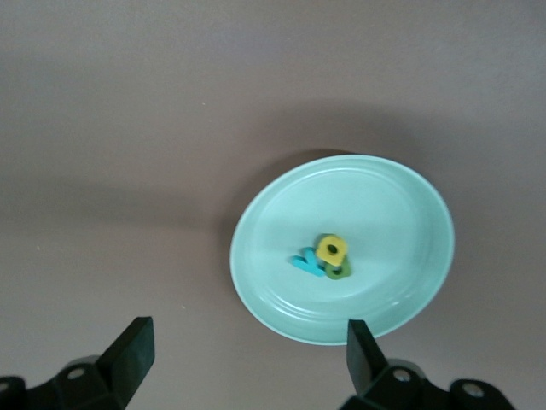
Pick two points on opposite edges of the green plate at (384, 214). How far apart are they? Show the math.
True span ~ 19.8 cm
Edge pixels: (230, 272), (453, 226)
Apparent span = sqrt((453 - 230)**2 + (272 - 226)**2) = 228 px
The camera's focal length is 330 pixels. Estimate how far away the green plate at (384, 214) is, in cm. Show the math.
Distance from the camera = focal length * true span / apparent span = 330 * 19.8 / 228 = 28.7 cm
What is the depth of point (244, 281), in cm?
30.6
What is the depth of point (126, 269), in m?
0.323
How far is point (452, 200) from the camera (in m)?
0.301
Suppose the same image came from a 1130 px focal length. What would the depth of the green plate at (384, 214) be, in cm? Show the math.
Distance from the camera = focal length * true span / apparent span = 1130 * 19.8 / 228 = 98.1 cm
